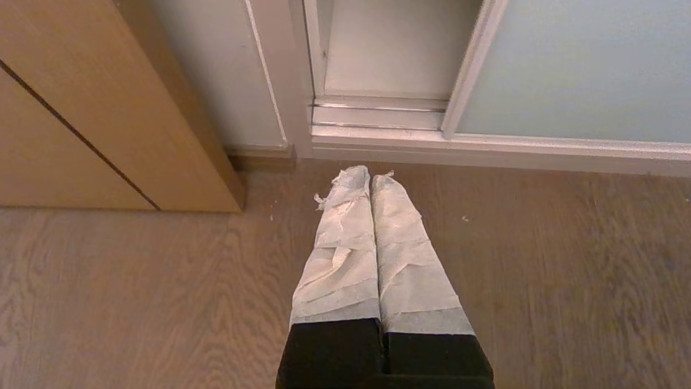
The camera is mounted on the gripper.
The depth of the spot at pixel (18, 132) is 50.9 cm.
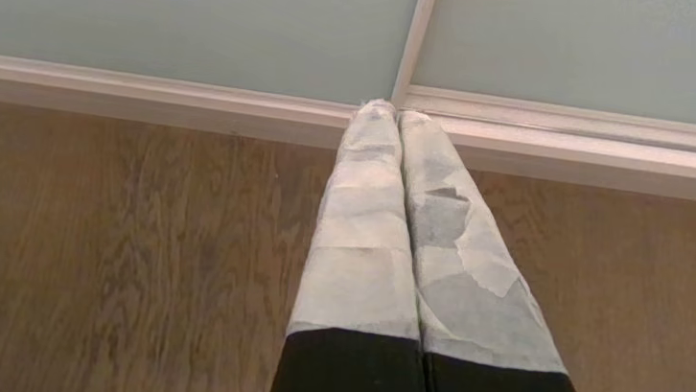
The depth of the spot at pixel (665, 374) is 75.3 cm.
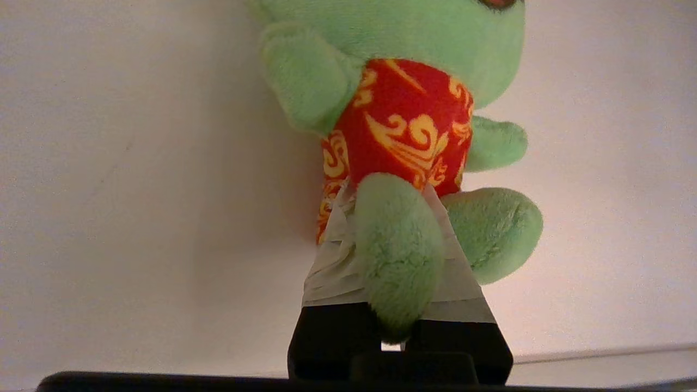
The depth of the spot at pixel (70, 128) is 16.3 cm.
